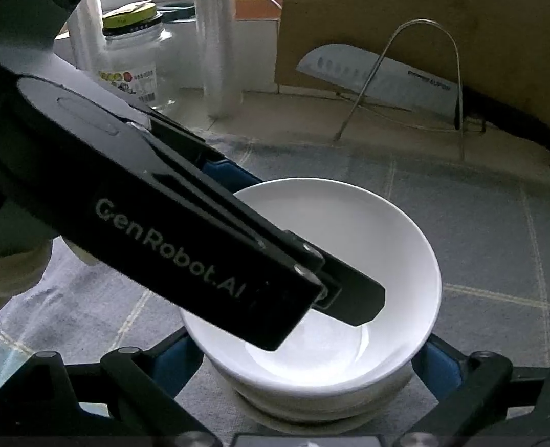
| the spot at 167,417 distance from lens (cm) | 6.4 |
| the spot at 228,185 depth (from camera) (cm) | 17.9 |
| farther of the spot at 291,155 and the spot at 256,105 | spot at 256,105 |
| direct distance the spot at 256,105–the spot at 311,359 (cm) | 39.8 |
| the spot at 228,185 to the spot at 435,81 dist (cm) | 27.4 |
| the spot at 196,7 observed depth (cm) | 38.2 |
